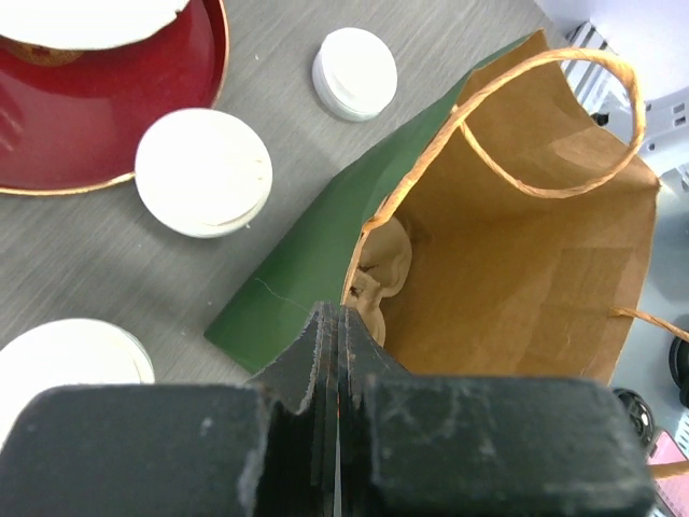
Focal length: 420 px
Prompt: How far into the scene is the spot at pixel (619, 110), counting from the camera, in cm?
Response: 40.4 cm

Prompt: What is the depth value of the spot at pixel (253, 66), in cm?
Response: 42.4 cm

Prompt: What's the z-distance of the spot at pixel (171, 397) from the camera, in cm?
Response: 3.3 cm

